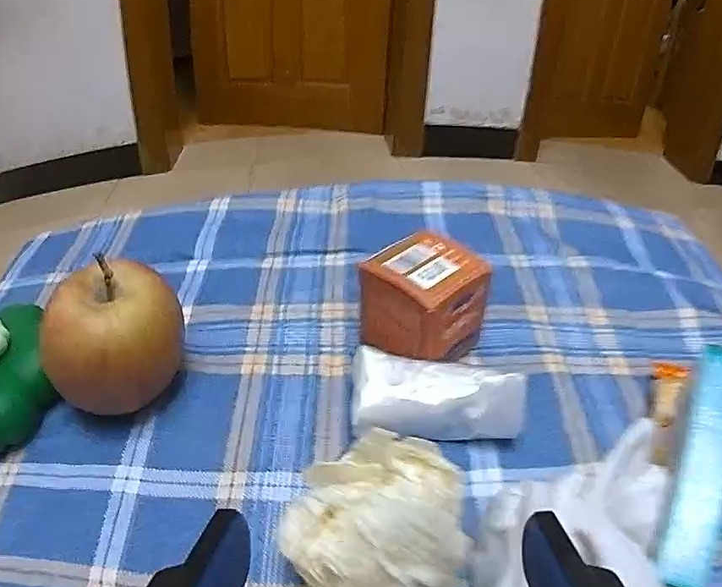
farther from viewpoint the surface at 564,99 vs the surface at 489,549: the surface at 564,99
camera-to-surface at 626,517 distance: 0.13m
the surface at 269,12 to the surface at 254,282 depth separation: 1.44m
